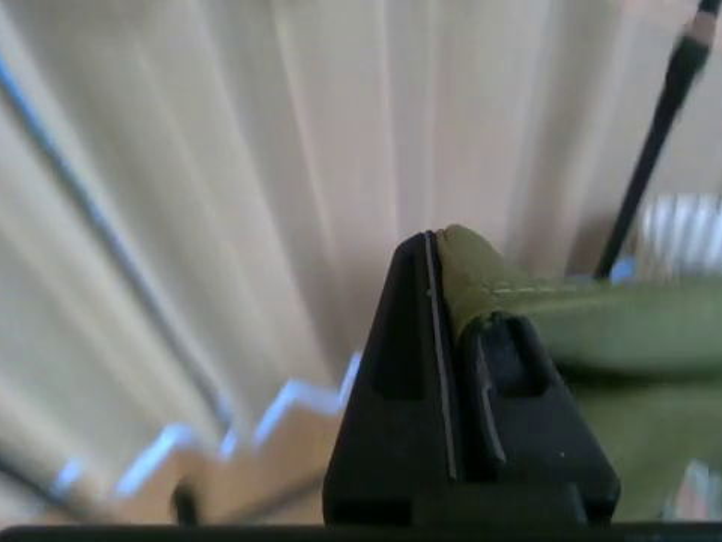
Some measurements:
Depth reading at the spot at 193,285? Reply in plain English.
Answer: Its depth is about 29.1 in.
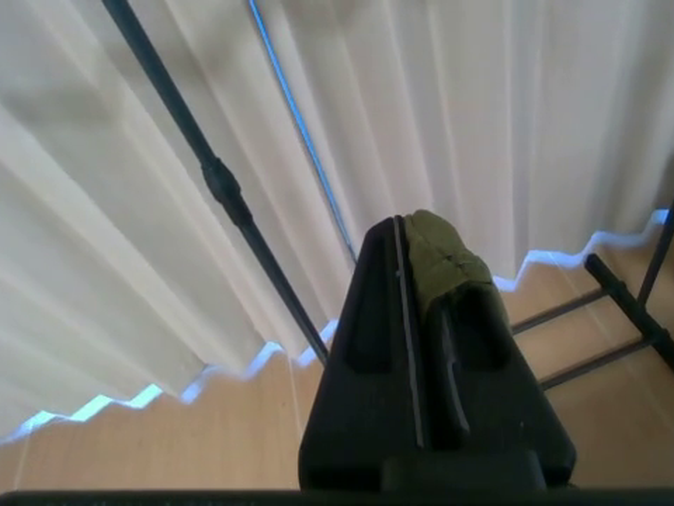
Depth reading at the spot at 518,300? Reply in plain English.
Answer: Its depth is about 48.2 in.
